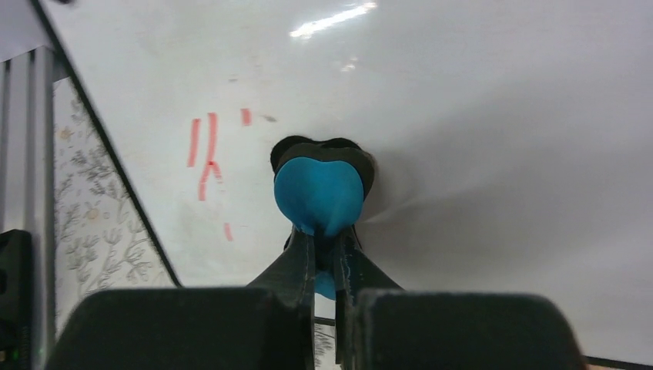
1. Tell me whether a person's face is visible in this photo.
No, there isn't one in view.
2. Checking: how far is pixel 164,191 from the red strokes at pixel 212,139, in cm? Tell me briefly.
roughly 4.7 cm
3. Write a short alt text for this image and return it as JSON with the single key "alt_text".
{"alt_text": "A dark gripper holding a blue and black object against a glossy white surface with red marks"}
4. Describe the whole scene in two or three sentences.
A dark gripper at the bottom of the view holds a blue and black object against a glossy white surface. Several red marks are on the surface to the left of the object. Past the surface's dark edge on the left, there is a pale plant-patterned material and some grey bars.
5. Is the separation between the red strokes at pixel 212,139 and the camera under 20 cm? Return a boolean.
True
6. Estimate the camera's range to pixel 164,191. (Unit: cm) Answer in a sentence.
The camera is 16.9 cm from pixel 164,191.
